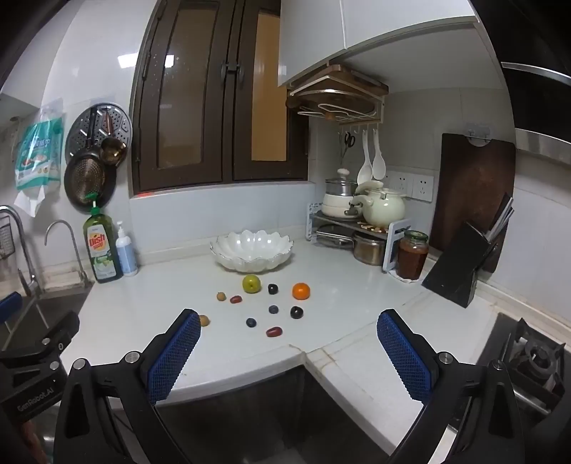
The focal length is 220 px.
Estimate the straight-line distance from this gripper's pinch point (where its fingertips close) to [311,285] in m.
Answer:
0.501

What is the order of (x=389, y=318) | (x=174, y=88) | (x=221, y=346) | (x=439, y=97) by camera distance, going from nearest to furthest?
1. (x=389, y=318)
2. (x=221, y=346)
3. (x=439, y=97)
4. (x=174, y=88)

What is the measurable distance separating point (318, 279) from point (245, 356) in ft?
1.134

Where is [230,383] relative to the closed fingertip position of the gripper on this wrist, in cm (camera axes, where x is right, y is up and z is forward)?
(-10.1, -20.3, 18.8)

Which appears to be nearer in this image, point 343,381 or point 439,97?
point 343,381

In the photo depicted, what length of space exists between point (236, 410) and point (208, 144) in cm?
86.6

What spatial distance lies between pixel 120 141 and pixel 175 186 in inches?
11.49

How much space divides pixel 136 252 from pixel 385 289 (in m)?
0.855

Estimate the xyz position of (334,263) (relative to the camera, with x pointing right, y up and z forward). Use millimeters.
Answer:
(160, -63, 762)

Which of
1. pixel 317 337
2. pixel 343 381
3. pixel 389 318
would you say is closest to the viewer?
pixel 389 318

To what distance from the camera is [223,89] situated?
2.291 ft

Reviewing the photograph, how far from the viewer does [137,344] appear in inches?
13.45

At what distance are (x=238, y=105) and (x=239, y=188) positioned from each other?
36.0 cm

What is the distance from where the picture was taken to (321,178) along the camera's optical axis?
97.5 centimetres

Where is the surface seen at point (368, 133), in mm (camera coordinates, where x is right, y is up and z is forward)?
(302, 423, 715)

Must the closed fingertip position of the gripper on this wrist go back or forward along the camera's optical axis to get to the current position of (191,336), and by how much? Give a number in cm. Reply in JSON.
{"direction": "back", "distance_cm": 3.8}

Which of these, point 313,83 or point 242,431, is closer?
point 242,431

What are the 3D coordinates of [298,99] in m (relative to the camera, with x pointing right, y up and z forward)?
(0.033, 0.513, 0.652)

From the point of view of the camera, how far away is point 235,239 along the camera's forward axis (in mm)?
831

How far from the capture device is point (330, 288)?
0.599m

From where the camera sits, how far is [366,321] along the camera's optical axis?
18.03 inches

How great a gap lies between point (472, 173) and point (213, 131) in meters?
0.925

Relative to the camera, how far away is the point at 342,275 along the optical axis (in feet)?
2.223

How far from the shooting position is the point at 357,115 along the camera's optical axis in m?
0.664

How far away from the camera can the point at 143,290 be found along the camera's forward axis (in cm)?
54.0

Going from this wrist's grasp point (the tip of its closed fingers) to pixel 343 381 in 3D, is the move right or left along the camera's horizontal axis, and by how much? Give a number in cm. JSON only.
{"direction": "right", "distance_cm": 8.9}

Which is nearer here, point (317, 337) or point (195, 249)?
point (317, 337)
